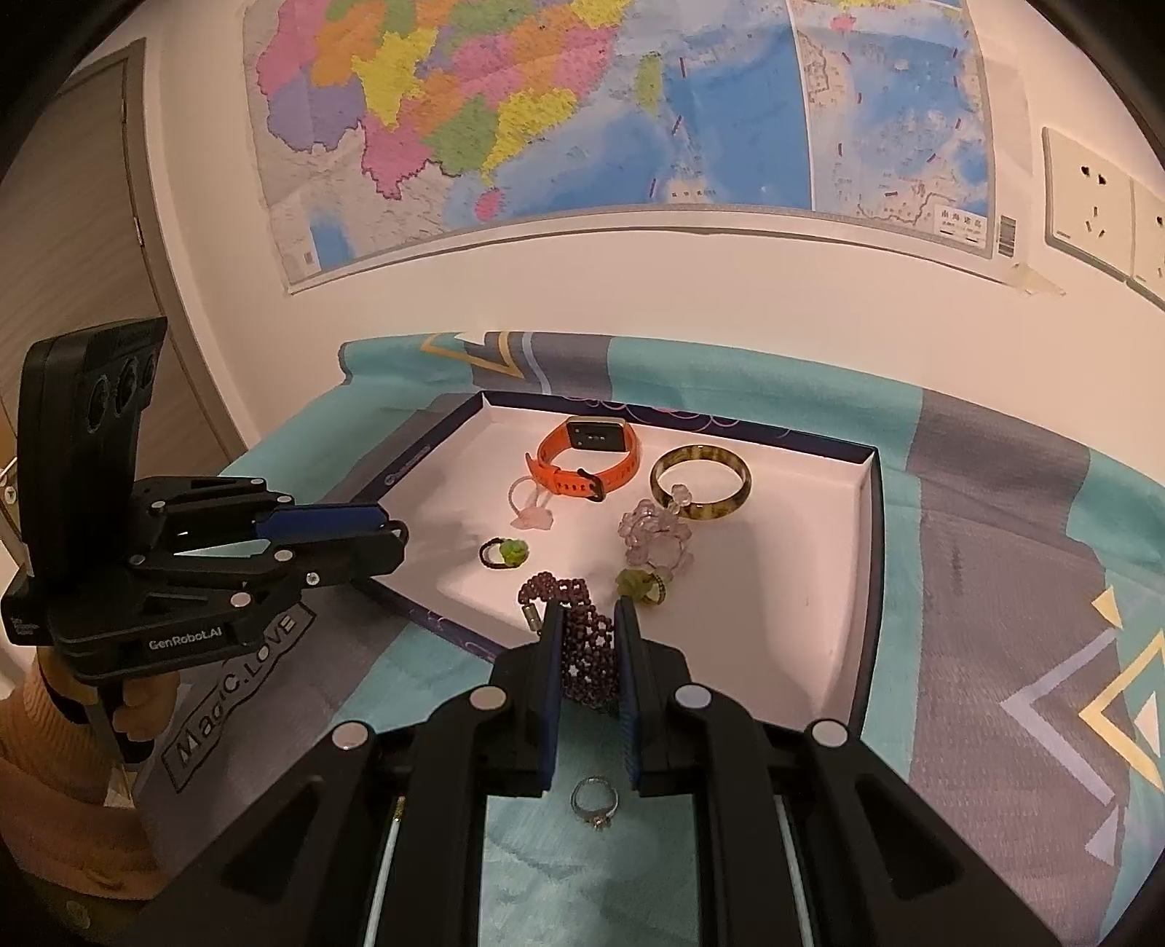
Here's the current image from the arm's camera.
Which way the map moves to reach the orange watch, left or right in the image: right.
the on-screen vertical direction for getting the map to the orange watch is down
